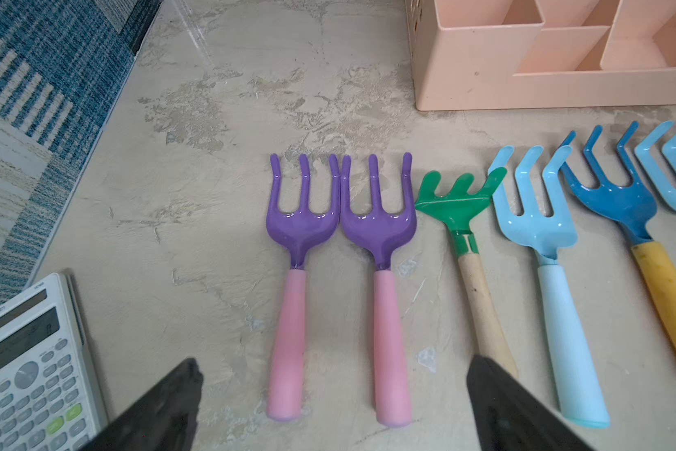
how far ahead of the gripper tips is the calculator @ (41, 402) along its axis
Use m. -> approx. 0.067 m
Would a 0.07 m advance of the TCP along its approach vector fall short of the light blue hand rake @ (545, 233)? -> yep
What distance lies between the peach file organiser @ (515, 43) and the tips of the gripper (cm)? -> approx. 27.7 cm
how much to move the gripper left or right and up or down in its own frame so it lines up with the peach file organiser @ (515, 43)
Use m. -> right 0.149 m / up 0.107 m
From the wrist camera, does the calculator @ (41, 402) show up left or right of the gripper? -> left
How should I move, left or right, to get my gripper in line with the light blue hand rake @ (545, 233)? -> right
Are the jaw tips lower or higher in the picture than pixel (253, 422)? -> higher
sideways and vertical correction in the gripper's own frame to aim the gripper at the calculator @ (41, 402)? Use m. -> left 0.231 m / down 0.128 m
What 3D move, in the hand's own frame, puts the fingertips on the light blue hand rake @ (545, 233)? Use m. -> right 0.186 m / down 0.036 m / forward 0.153 m
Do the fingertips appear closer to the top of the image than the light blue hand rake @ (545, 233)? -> nope
